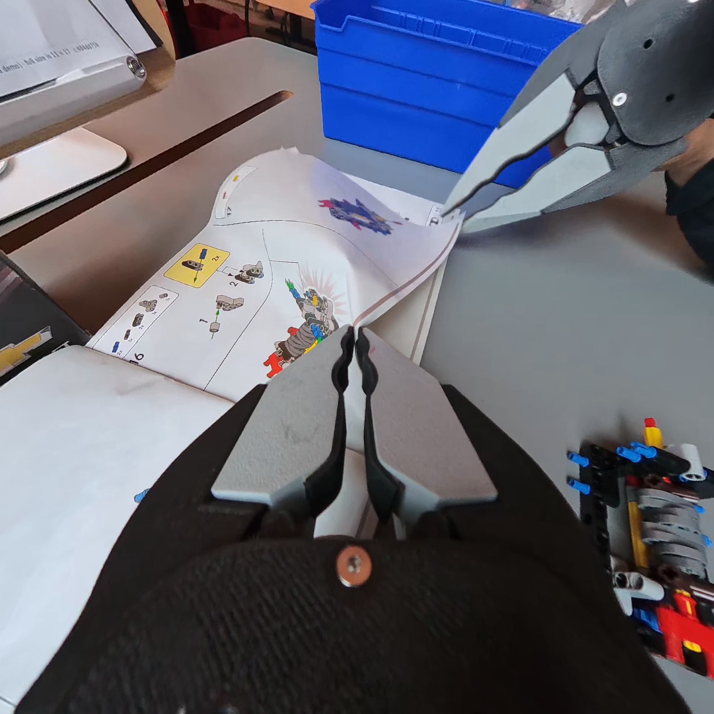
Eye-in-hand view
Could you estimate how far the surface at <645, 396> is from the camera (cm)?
21.1 cm.

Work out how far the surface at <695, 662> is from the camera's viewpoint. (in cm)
12.4 cm.

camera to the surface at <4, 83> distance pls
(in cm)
17.3 cm.

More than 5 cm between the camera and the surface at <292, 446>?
Yep.

